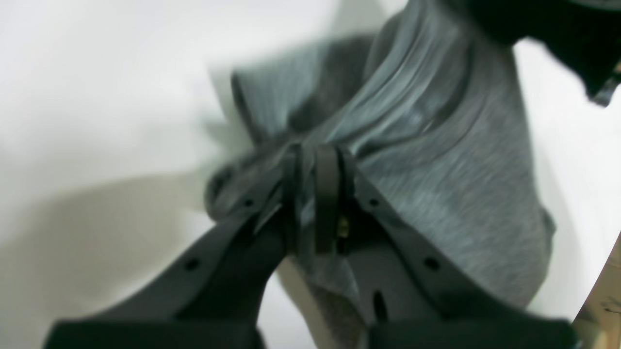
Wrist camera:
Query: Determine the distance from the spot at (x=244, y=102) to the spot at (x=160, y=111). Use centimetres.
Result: Somewhere around 4.0 cm.
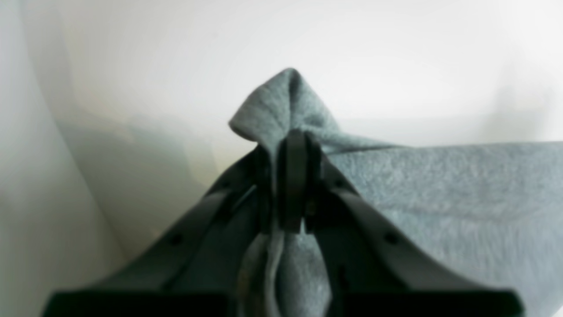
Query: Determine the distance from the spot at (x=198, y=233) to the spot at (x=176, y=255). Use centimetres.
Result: Somewhere around 0.8 cm.
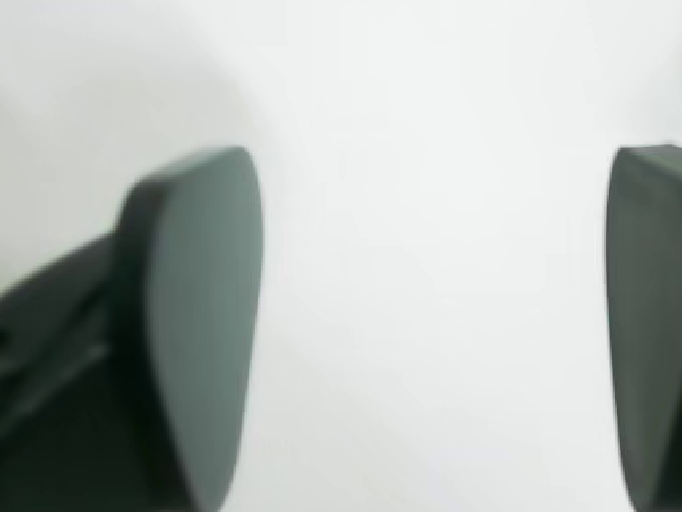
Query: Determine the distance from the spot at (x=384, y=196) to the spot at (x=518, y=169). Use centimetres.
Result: Somewhere around 3.0 cm.
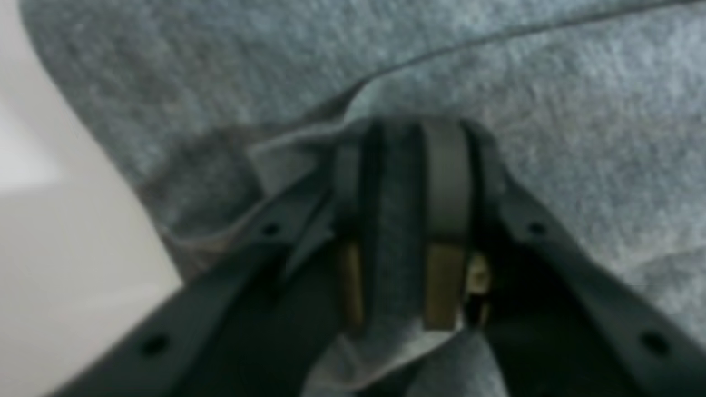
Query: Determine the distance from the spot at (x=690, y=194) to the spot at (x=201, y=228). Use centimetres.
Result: Somewhere around 11.2 cm.
